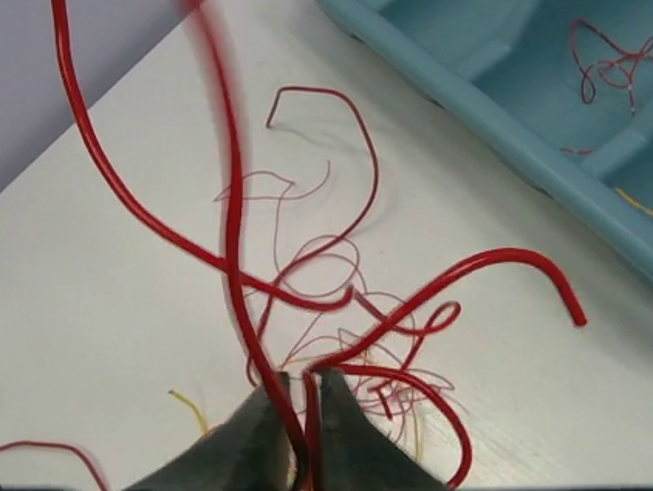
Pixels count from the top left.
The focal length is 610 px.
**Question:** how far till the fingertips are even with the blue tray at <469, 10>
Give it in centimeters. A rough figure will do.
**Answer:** ~42 centimeters

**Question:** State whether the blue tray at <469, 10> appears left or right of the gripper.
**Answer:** Right

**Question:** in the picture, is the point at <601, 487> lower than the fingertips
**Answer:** Yes

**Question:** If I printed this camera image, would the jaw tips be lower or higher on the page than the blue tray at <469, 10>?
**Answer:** Lower

